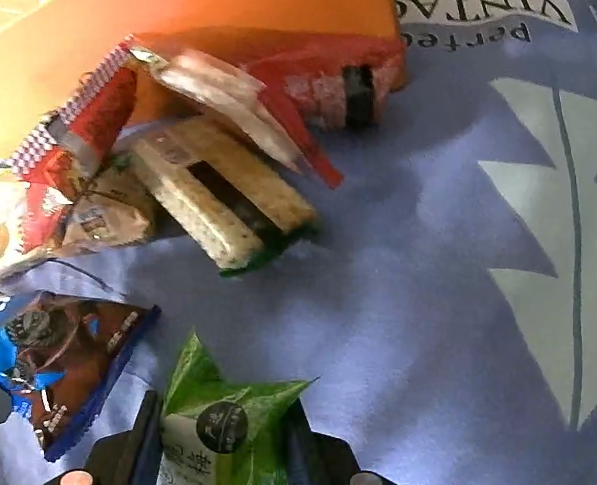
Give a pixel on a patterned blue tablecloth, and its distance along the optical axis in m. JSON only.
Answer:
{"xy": [528, 310], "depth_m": 0.156}

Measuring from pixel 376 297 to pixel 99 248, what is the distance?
13.9 cm

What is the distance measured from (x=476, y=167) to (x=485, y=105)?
0.131 ft

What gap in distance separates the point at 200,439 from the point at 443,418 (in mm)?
99

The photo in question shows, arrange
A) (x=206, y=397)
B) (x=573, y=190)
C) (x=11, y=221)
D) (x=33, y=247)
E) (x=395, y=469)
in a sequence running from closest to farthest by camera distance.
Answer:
(x=206, y=397), (x=395, y=469), (x=573, y=190), (x=33, y=247), (x=11, y=221)

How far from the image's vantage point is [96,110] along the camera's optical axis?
174 mm

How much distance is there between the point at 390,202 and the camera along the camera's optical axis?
0.194 m

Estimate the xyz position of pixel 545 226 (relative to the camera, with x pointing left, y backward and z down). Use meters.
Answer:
(-0.113, -0.167, -0.011)

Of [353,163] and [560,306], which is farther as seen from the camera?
[353,163]

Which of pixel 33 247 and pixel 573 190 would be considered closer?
pixel 573 190

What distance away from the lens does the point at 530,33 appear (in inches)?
8.11

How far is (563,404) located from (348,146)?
0.517ft

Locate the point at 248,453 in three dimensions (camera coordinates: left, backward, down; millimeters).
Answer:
(12, -99, 54)

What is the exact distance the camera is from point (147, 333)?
201mm

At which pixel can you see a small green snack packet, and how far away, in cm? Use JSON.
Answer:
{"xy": [233, 440], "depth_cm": 9.6}

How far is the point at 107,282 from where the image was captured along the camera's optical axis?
0.730ft

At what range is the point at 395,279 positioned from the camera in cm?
17.9

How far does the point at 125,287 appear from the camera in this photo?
0.217m

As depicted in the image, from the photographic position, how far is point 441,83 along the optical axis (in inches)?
8.38
